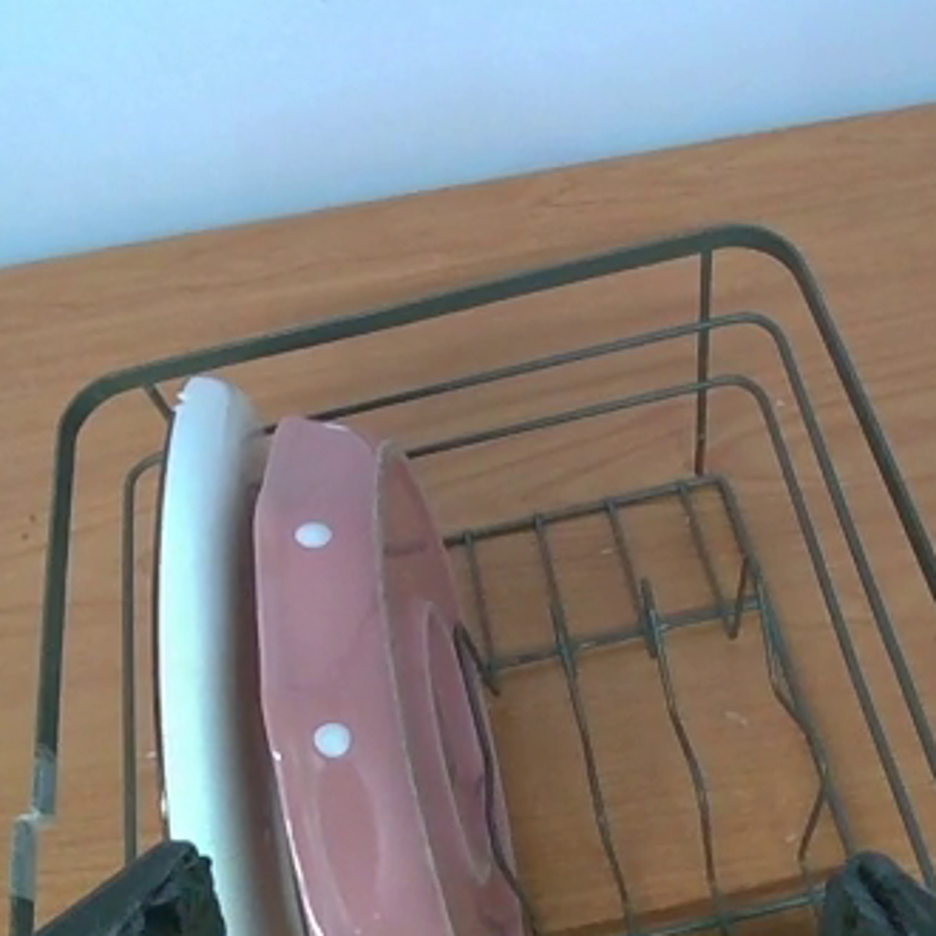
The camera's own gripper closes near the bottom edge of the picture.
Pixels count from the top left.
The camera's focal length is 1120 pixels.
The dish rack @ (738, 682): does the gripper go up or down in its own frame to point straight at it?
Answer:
Down.
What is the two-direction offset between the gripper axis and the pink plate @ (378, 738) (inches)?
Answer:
Left 1.1 inches and down 2.8 inches.
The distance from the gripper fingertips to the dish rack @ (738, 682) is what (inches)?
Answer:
12.9 inches.
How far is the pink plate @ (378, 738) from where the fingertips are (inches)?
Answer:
5.2 inches.
